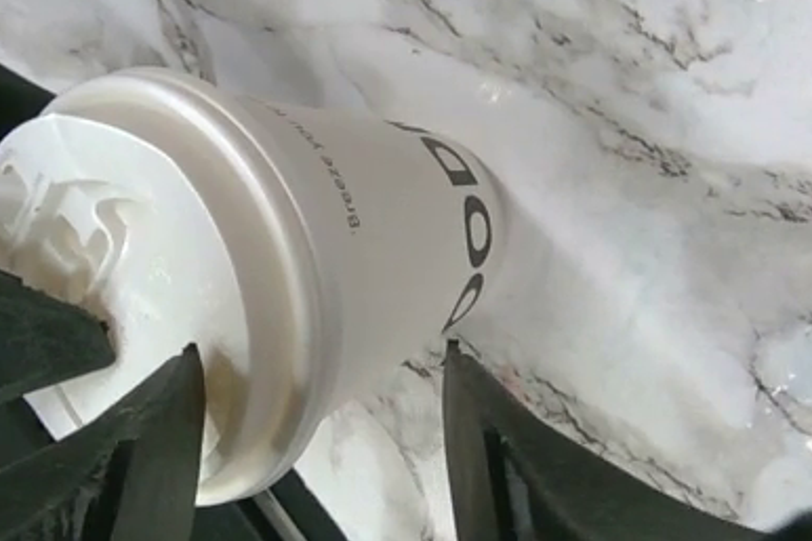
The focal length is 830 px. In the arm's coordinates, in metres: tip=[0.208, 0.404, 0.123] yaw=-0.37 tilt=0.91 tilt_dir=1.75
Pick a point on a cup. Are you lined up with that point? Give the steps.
Cup: pixel (306, 243)
Where the gripper would land if lowered straight down: (323, 372)
Gap right in the picture ≈ 0.000 m
Gap up in the picture ≈ 0.023 m
Picture right, in the arm's axes = (cos(yaw), sin(yaw)) = (cos(-0.37), sin(-0.37)) = (0.932, -0.362)
Picture up, in the arm's axes = (-sin(yaw), cos(yaw)) = (0.362, 0.932)
Move = gap right · picture right + gap up · picture up = 0.000 · (0.932, -0.362) + 0.023 · (0.362, 0.932) = (0.008, 0.021) m
New position = tip + move = (0.208, 0.404) + (0.008, 0.021) = (0.216, 0.425) m
Distance to move = √(0.008² + 0.021²) = 0.022 m
Lined up (within 0.02 m)? 0.022 ≥ 0.02, so no
